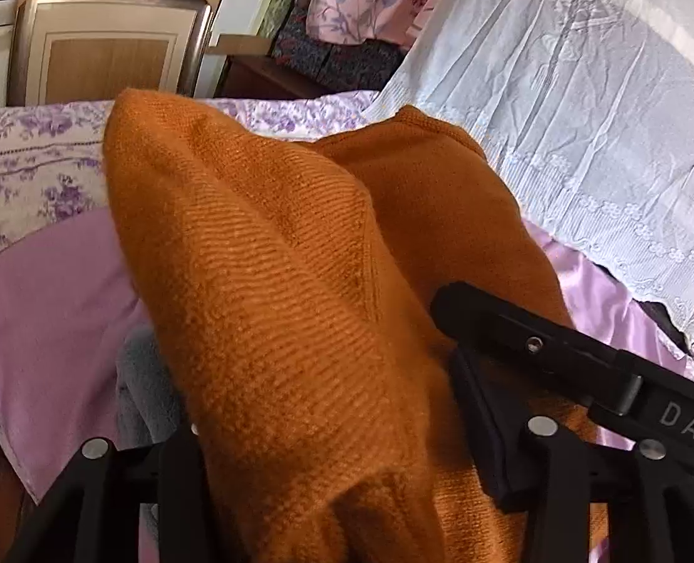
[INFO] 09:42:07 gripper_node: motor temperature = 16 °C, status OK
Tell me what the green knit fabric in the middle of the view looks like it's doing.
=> It's orange, not green, and is bunched up near the gripper.
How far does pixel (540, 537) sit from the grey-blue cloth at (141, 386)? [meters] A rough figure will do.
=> 0.21 m
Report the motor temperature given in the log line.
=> 16 °C
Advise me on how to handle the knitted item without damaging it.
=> Grip a thick fold gently and avoid snagging or stretching the knit.
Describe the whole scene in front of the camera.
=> A bunched orange knit garment fills the middle of the view, with black gripper parts in front of it. Beneath and behind it are pinkish-purple fabric, a grey-blue cloth and a white cloth with a purple floral print. A sheer white lace-edged fabric hangs at the right, and a wood-framed panel stands in the background.
